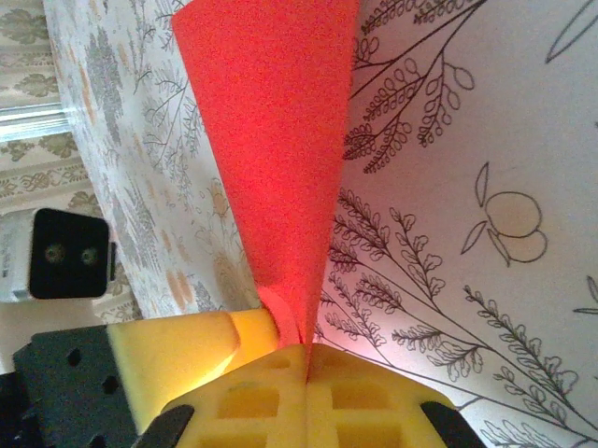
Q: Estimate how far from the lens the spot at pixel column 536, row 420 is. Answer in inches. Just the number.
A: 2.9
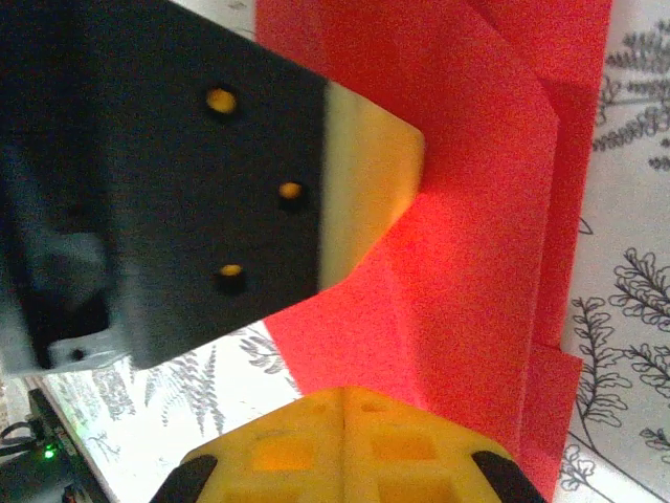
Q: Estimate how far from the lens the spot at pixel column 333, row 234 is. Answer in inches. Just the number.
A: 2.8
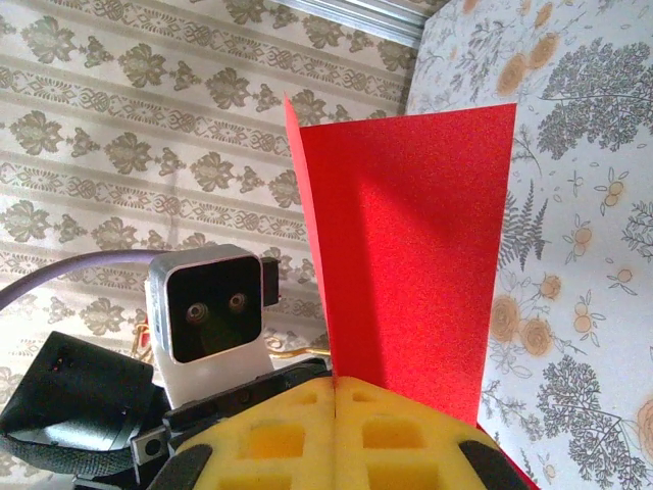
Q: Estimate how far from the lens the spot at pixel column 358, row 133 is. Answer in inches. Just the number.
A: 4.8
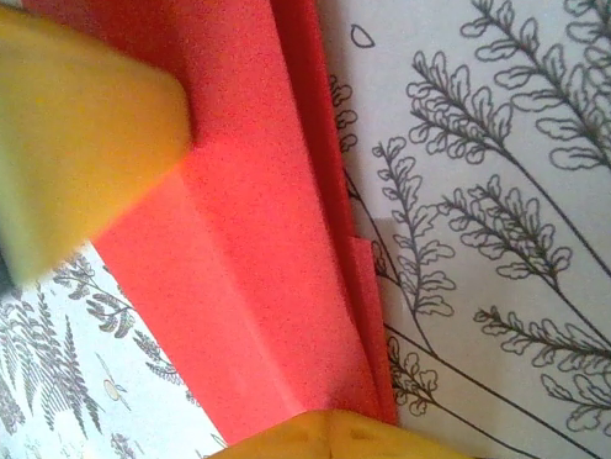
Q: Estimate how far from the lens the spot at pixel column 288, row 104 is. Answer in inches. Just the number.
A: 2.9
